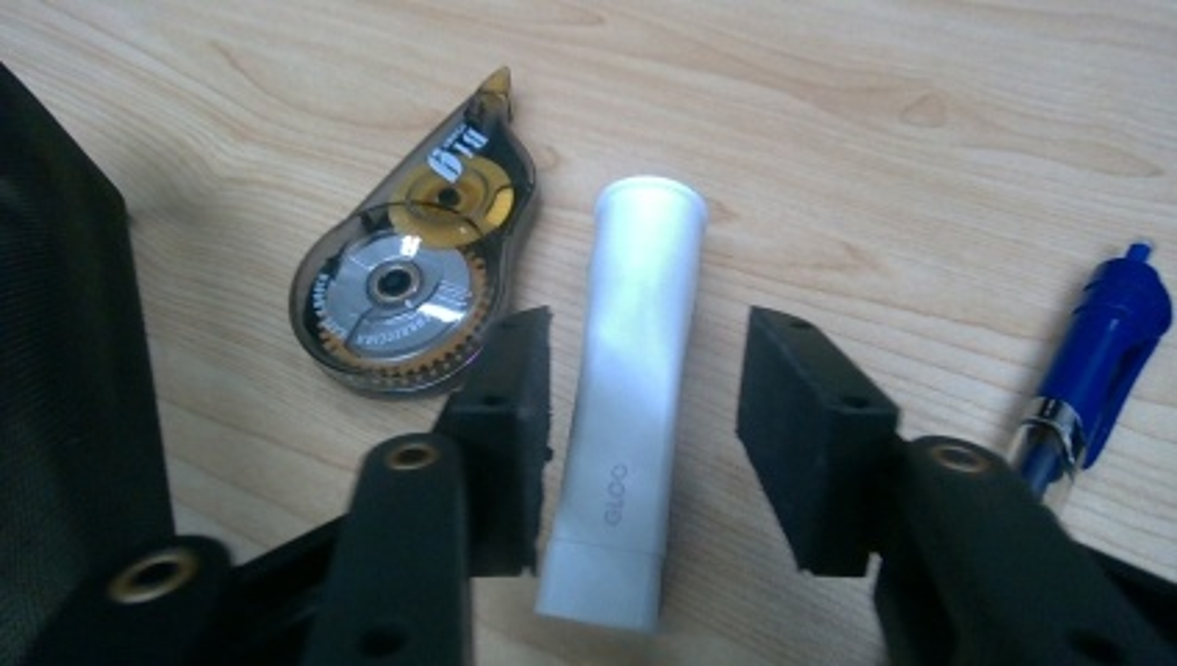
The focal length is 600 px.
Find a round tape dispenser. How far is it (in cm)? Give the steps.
Location: (403, 278)
Edge pixels: (326, 371), (534, 170)
Apparent size = √((534 − 326)² + (371 − 170)²) = 289 px
Physical size ≈ 7.0 cm
Depth = focal length × physical size / apparent size = 600 × 7.0 / 289 = 14.5 cm
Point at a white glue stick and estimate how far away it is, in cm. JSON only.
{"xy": [606, 548], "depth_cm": 9.0}
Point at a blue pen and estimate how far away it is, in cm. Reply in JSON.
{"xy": [1122, 314], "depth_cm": 12.5}
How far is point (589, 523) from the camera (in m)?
0.091
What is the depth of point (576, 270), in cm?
15.2
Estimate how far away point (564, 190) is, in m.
0.165
